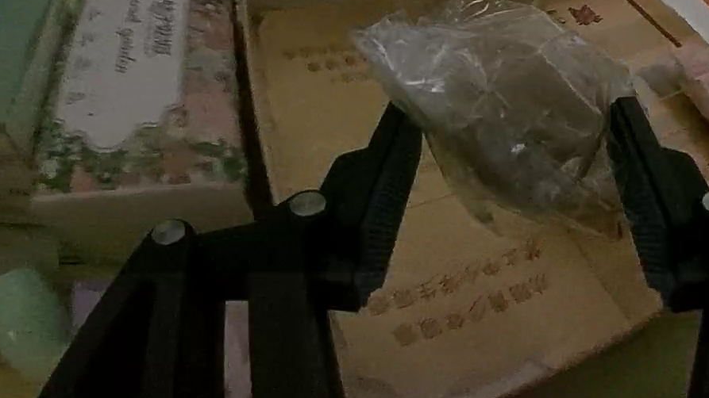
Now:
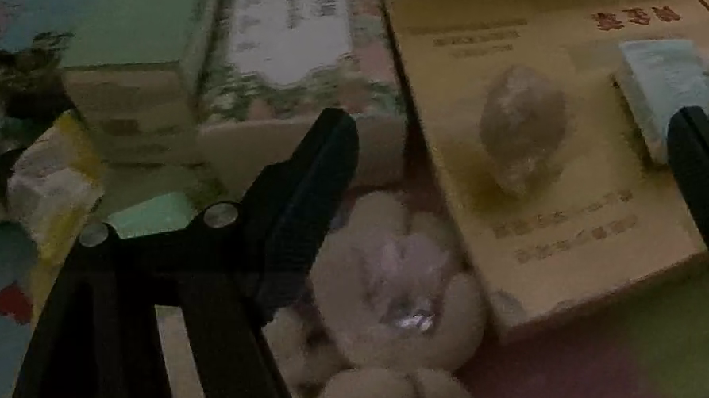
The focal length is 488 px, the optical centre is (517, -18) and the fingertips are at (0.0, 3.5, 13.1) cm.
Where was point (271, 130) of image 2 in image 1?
[95, 204]
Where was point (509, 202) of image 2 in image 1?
[387, 268]
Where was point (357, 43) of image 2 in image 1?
[189, 89]
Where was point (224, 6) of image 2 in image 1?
[64, 44]
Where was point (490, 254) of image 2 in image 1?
[365, 336]
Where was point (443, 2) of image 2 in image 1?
[325, 16]
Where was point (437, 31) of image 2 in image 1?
[313, 52]
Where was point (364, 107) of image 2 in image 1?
[189, 175]
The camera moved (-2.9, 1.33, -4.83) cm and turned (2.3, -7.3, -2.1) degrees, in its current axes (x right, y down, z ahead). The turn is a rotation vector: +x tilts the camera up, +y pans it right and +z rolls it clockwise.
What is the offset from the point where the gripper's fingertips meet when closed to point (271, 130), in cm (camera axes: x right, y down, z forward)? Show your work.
In image 1: (95, 204)
Lens distortion: too large to triangulate
Depth ≈ 15.8 cm
Right of the camera ≈ -9.1 cm
Down from the camera ≈ 5.5 cm
Offset = (right, down, depth) - fingertips = (-9.1, 5.5, 15.8) - (0.0, 3.5, 13.1) = (-9.1, 2.0, 2.7) cm
Would closing now pinch that exact spot? no
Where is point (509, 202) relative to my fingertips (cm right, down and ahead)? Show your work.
In image 1: (387, 268)
Lens distortion: too large to triangulate
Depth ≈ 20.6 cm
Right of the camera ≈ -0.4 cm
Down from the camera ≈ 10.0 cm
Offset = (right, down, depth) - fingertips = (-0.4, 10.0, 20.6) - (0.0, 3.5, 13.1) = (-0.4, 6.5, 7.5) cm
Would closing now pinch that exact spot? no
